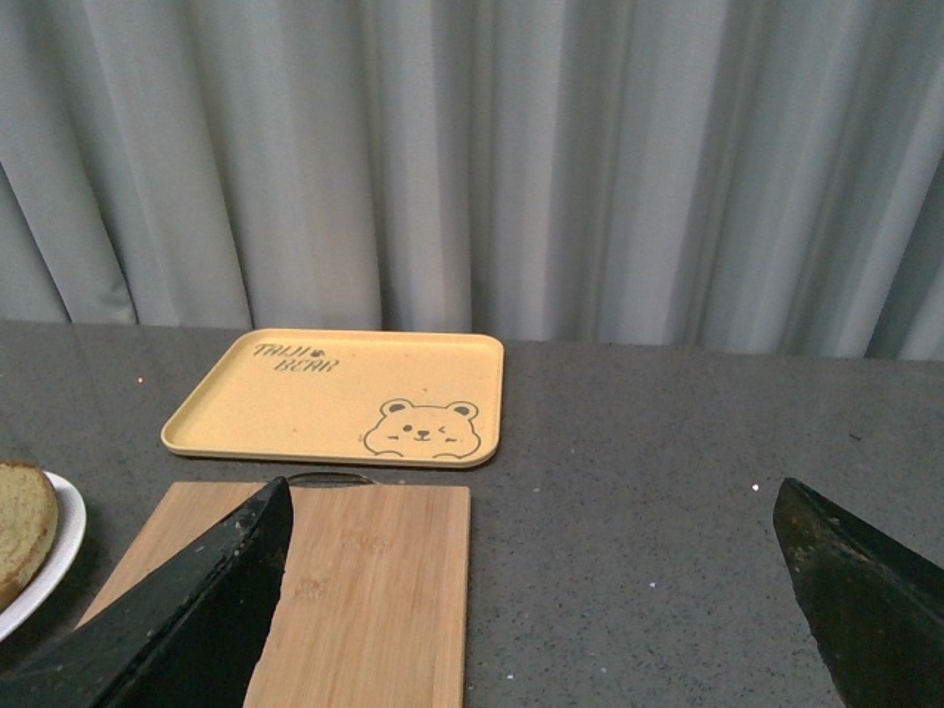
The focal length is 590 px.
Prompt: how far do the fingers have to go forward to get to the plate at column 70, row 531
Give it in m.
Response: 0.21

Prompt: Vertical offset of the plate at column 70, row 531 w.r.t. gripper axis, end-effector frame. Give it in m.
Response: 0.24 down

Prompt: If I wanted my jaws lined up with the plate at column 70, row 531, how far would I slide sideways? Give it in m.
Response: 0.29 to the left

